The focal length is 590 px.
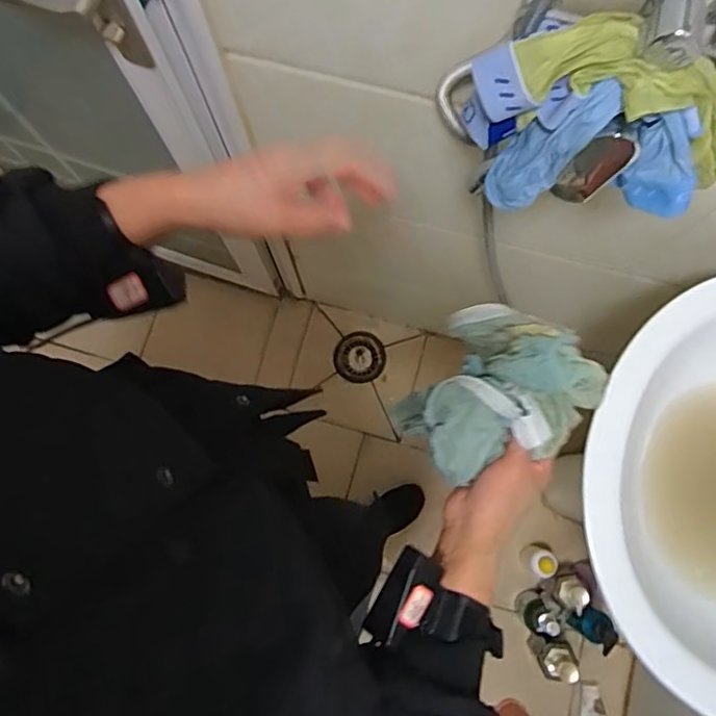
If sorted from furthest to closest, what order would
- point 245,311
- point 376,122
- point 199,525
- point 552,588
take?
point 245,311 → point 552,588 → point 376,122 → point 199,525

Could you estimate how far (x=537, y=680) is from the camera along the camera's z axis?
1.339 metres

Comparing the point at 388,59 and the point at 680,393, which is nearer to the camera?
the point at 388,59

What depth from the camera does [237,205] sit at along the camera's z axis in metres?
0.407

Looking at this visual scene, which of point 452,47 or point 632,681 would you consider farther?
point 632,681

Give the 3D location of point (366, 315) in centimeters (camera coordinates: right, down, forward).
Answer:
(2.3, -10.9, 152.9)

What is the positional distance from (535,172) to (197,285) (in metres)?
1.141

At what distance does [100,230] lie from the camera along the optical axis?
0.406 meters

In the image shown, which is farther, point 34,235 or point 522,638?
point 522,638

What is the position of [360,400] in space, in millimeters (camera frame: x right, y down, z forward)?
(7, 108, 1520)

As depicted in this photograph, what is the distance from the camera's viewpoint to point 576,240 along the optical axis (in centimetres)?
87.3

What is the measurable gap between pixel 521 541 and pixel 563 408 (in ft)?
3.335

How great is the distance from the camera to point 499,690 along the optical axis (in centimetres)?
135.3

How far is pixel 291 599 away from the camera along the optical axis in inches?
11.87

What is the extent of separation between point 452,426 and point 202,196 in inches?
10.69

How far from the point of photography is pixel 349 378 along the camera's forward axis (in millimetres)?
1544

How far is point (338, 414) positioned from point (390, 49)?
1.020 meters

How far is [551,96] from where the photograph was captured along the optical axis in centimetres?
41.8

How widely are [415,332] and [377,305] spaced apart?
0.398 feet

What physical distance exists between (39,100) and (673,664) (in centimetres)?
156.0

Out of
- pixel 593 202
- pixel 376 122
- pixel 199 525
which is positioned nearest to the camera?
pixel 199 525

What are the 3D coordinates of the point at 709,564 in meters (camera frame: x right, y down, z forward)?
(0.453, 0.266, 0.761)

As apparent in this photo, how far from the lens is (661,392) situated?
2.590ft
